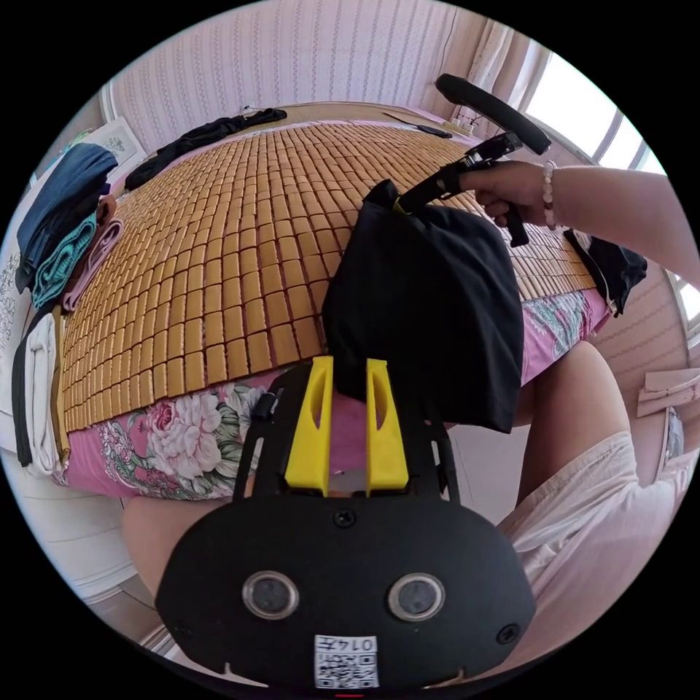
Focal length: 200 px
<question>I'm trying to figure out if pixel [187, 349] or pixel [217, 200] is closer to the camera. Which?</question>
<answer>It looks like pixel [187, 349] is nearer.</answer>
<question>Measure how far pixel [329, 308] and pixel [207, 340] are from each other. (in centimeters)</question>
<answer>About 14.7 cm.</answer>
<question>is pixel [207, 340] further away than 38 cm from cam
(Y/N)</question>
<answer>N</answer>
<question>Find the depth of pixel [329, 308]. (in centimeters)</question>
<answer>I'd say 21.0 cm.</answer>
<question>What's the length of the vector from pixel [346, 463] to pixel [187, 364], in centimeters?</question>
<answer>Roughly 21.1 cm in a straight line.</answer>
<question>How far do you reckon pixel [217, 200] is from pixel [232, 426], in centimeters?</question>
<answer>About 42.3 cm apart.</answer>
